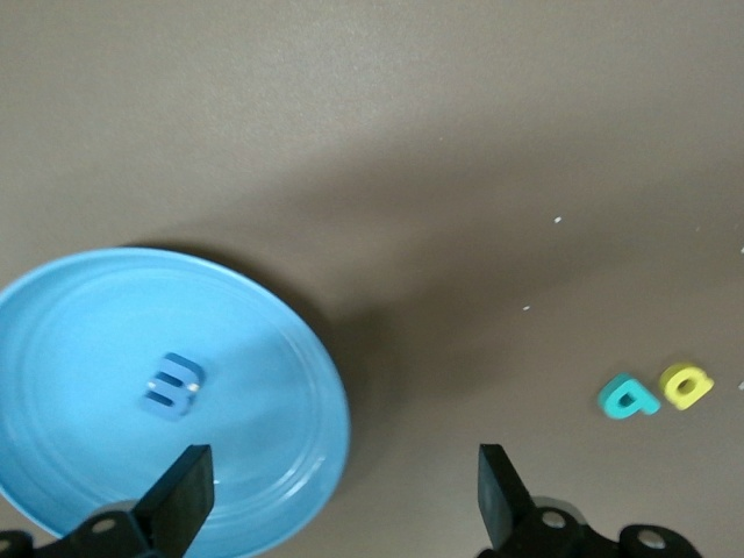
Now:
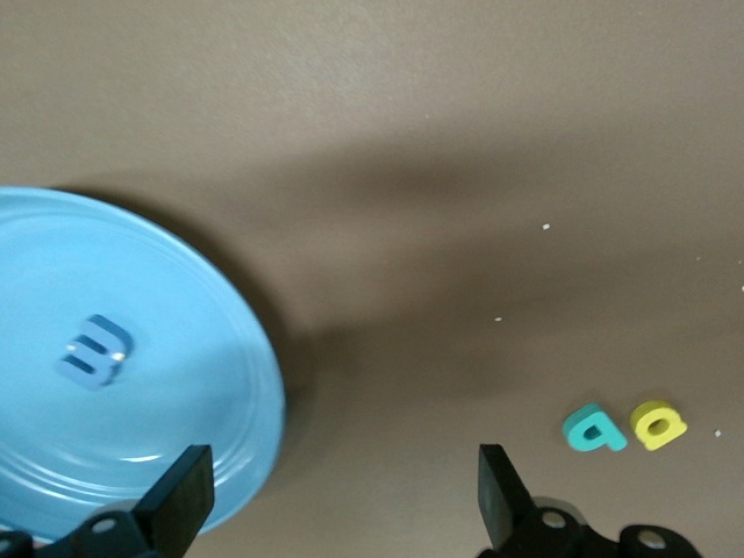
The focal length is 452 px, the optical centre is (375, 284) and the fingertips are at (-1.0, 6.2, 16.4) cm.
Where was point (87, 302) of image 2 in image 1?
[161, 342]
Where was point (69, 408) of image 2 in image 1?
[153, 441]
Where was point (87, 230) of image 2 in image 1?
[156, 278]
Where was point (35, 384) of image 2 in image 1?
[122, 422]
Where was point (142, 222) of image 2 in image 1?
[202, 262]
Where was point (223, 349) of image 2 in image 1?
[283, 366]
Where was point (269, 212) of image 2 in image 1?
[306, 236]
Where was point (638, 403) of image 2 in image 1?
[665, 367]
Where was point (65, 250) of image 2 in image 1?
[138, 298]
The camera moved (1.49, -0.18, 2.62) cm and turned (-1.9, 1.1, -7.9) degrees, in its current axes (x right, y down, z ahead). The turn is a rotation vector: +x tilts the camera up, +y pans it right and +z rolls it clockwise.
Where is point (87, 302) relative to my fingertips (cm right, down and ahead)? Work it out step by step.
In image 1: (161, 342)
Lens distortion: small
With the camera's turn undone = (161, 342) rotated by (1.9, -1.1, 7.9) degrees = (146, 297)
Parallax in x = 146 - 87 = 59 px
Pixels from centre = 146 - 375 = -229 px
Depth = (focal length * move right - pixels from centre * move ahead) / parallax = (452 * 1.49 - (-229) * 2.62) / 59 = (673.48 - (-599.98)) / 59 = 1273.46 / 59 = 21.6 cm
Right of the camera = (x - centre x) * depth / focal length = (87 - 375) * 21.6 / 452 = -13.8 cm
Down from the camera = (y - centre y) * depth / focal length = (302 - 284) * 21.6 / 452 = 0.9 cm
From the fingertips = (right, down, depth) - fingertips = (-13.8, 0.9, 21.6) - (-1.0, 6.2, 16.4) = (-12.8, -5.3, 5.2) cm
Would closing now pinch that exact spot? no
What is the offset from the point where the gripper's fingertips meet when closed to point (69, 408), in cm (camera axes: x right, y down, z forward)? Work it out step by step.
In image 1: (153, 441)
Lens distortion: small
With the camera's turn undone = (153, 441) rotated by (1.9, -1.1, 7.9) degrees = (126, 393)
Parallax in x = 126 - 69 = 57 px
Pixels from centre = 126 - 375 = -249 px
Depth = (focal length * move right - pixels from centre * move ahead) / parallax = (452 * 1.49 - (-249) * 2.62) / 57 = (673.48 - (-652.38)) / 57 = 1325.86 / 57 = 23.3 cm
Right of the camera ~ -16.0 cm
Down from the camera ~ 6.5 cm
From the fingertips = (right, down, depth) - fingertips = (-16.0, 6.5, 23.3) - (-1.0, 6.2, 16.4) = (-15.0, 0.3, 6.9) cm
Would closing now pinch that exact spot? no
